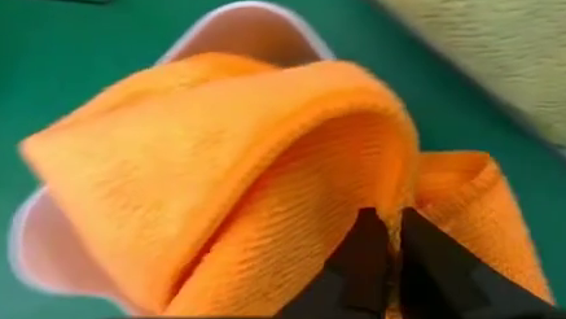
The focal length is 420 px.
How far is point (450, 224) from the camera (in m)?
0.108
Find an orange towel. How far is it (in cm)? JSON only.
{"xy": [213, 169], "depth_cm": 9.9}
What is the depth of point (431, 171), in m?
0.118
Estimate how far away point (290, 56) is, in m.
0.139
